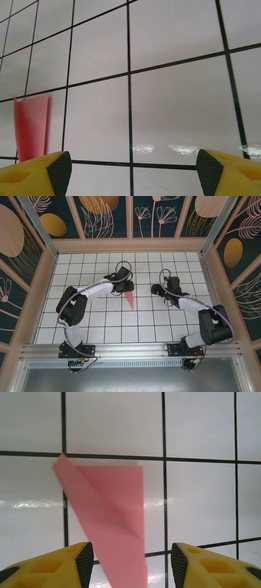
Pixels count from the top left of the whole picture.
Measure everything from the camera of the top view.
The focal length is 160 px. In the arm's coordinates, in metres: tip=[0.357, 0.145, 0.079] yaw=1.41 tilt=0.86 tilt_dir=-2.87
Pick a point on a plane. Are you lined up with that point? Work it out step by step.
Plane: pixel (32, 126)
Where the gripper would land if it went straight down: (165, 154)
Offset right in the image: about -0.204 m
Offset up in the image: about 0.041 m
Image right, in the arm's axes = (cos(yaw), sin(yaw)) = (cos(1.41), sin(1.41)) = (0.160, 0.987)
Image up, in the arm's axes = (-sin(yaw), cos(yaw)) = (-0.987, 0.160)
Move = offset right * image right + offset up * image up = -0.204 * (0.160, 0.987) + 0.041 * (-0.987, 0.160) = (-0.073, -0.195) m
Target = tip + move = (0.357, 0.145) + (-0.073, -0.195) = (0.284, -0.050) m
Distance to move = sqrt((-0.073)^2 + (-0.195)^2) = 0.208 m
Lined up (within 0.02 m)? 0.208 >= 0.02, so no
